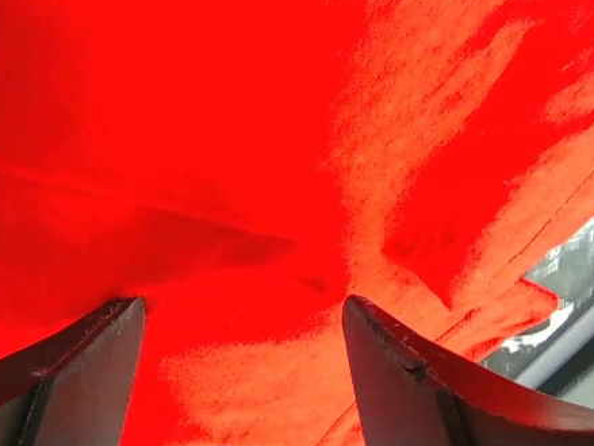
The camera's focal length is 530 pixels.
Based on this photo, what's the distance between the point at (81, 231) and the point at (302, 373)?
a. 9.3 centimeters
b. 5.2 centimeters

a.

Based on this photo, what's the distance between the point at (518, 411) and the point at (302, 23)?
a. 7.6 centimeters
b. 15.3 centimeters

a.

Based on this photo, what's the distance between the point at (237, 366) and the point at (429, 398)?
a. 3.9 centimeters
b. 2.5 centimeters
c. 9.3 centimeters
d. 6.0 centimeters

c.

